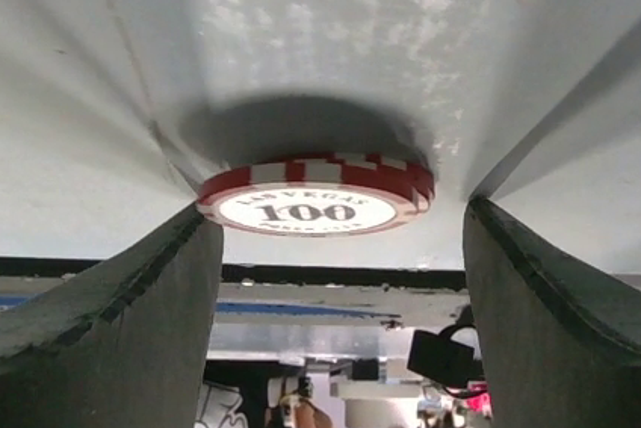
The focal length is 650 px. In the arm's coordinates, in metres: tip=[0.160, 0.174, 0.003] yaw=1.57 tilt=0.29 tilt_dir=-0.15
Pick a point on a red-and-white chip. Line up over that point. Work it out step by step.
Red-and-white chip: at (316, 198)
Where the gripper would land: (339, 204)
Offset right in the picture ~ -0.003 m
Offset up in the picture ~ 0.035 m
Picture right, in the arm's axes = (cos(yaw), sin(yaw)) = (cos(1.57), sin(1.57)) = (0.001, 1.000)
Picture up, in the arm's axes = (-sin(yaw), cos(yaw)) = (-1.000, 0.001)
Move = offset right * picture right + offset up * picture up = -0.003 * (0.001, 1.000) + 0.035 * (-1.000, 0.001) = (-0.035, -0.003) m
Goal = tip + move = (0.160, 0.174) + (-0.035, -0.003) = (0.125, 0.171) m
Length of the move = sqrt((-0.035)**2 + (-0.003)**2) = 0.035 m
Lined up to begin with (within 0.02 m)? 0.035 >= 0.02, so no
